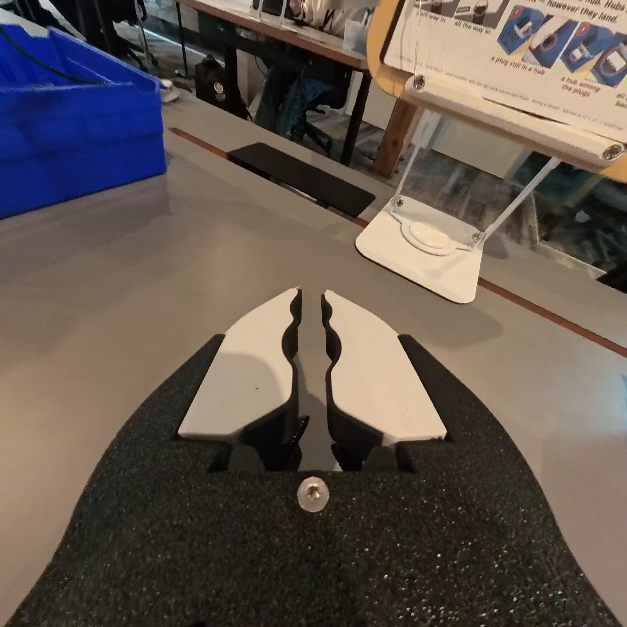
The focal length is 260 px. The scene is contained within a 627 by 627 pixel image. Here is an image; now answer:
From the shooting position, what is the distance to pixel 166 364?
0.204m

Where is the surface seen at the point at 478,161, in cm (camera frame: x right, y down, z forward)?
(189.3, -174.7, 301.7)

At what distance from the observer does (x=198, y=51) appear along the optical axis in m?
3.760

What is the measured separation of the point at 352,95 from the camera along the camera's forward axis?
3173 mm

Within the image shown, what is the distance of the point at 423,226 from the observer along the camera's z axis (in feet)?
1.328

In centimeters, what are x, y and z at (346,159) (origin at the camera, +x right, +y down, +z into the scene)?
(23.7, -109.2, 186.5)

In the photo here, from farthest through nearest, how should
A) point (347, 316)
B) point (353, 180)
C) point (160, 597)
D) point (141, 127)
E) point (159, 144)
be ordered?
point (353, 180), point (159, 144), point (141, 127), point (347, 316), point (160, 597)

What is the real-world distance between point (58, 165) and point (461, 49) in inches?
16.58

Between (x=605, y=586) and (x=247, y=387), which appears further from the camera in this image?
(x=605, y=586)

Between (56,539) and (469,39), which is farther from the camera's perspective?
(469,39)

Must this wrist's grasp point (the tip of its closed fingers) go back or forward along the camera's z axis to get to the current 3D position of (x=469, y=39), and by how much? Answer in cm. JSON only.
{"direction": "forward", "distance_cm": 11.2}

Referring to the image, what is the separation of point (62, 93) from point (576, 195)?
3164 mm

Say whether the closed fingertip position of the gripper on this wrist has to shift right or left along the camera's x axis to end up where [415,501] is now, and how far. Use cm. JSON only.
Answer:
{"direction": "right", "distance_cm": 1.9}

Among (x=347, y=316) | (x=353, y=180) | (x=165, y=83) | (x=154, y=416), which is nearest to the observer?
(x=154, y=416)

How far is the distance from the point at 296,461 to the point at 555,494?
7.91 inches

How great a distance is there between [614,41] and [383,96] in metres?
3.744

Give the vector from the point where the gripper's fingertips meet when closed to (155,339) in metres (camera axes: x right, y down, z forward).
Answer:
(-0.129, 0.031, 0.072)

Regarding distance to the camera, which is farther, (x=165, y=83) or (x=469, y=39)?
(x=165, y=83)

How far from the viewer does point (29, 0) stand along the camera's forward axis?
94.74 inches

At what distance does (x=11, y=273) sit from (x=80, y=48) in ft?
1.064

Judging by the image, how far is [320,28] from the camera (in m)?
1.767

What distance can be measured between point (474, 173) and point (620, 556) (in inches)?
141.72

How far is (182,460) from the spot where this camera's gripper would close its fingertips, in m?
0.099

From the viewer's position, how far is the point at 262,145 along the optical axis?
1.639 ft

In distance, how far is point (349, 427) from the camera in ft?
0.225

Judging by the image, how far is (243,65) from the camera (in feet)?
6.935

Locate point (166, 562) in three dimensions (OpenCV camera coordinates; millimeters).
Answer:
(-23, 38, 41)
